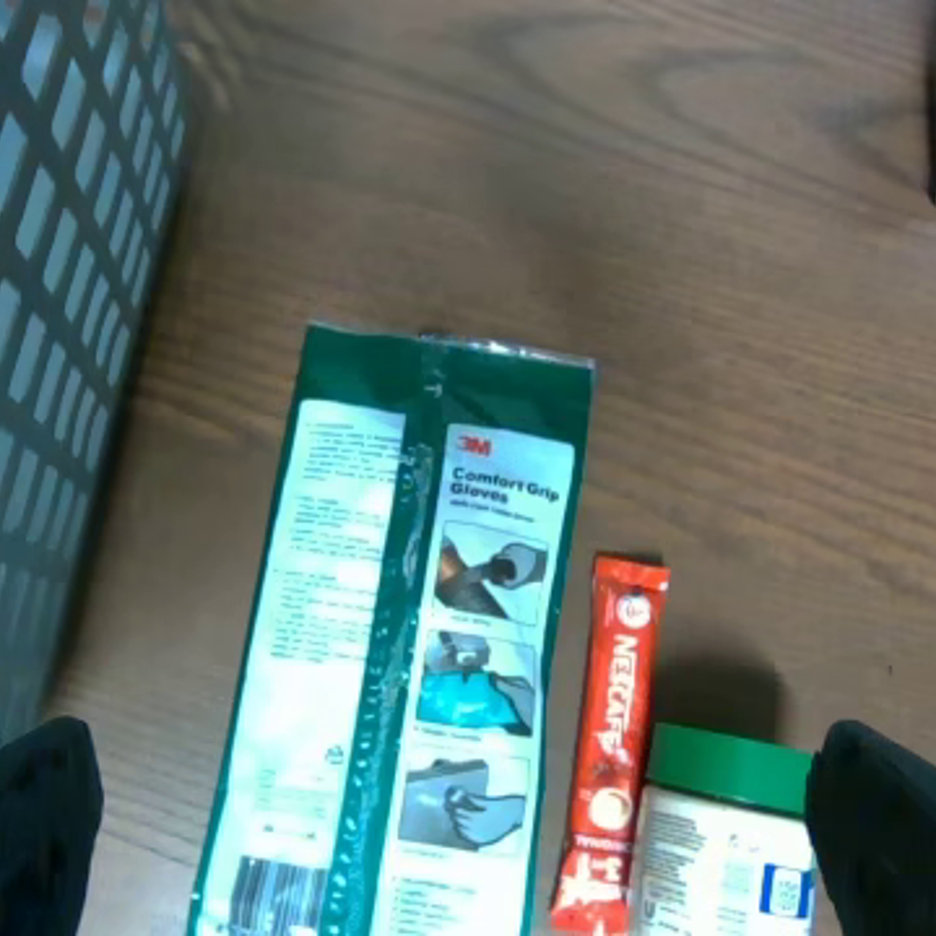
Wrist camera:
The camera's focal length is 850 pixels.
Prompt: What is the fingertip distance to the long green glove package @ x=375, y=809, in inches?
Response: 10.6

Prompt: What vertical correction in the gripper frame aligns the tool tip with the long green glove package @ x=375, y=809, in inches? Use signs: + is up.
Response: -8.0

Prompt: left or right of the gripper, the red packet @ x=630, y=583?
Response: right

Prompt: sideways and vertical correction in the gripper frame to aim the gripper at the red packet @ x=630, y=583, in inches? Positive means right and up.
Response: [3.2, -5.6]

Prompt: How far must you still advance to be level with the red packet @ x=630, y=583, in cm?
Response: 24.8

